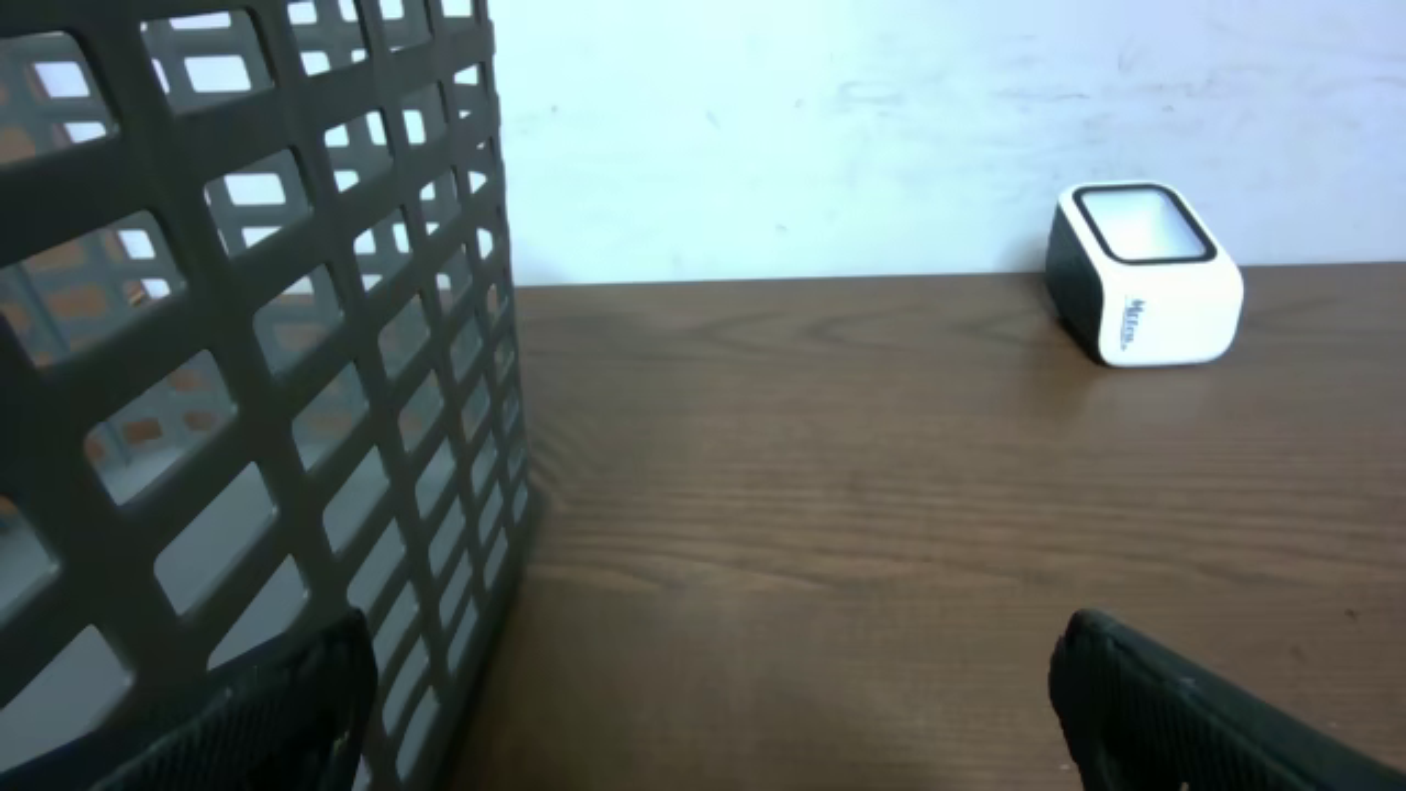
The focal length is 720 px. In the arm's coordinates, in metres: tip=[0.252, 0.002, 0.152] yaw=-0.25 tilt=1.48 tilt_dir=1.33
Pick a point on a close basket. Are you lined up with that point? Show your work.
Close basket: pixel (504, 330)
Going straight down, the gripper lands: below the picture
Gap right in the picture ≈ -0.078 m
Gap up in the picture ≈ 0.175 m
Picture right, in the arm's axes = (cos(yaw), sin(yaw)) = (cos(-0.25), sin(-0.25)) = (0.969, -0.247)
Picture up, in the arm's axes = (-sin(yaw), cos(yaw)) = (0.247, 0.969)
Move = gap right × picture right + gap up × picture up = -0.078 × (0.969, -0.247) + 0.175 × (0.247, 0.969) = (-0.032, 0.189) m
Goal = tip + move = (0.252, 0.002) + (-0.032, 0.189) = (0.220, 0.191) m
Distance to move = √((-0.032)² + 0.189²) = 0.192 m
Lined up (within 0.02 m)? 0.192 ≥ 0.02, so no
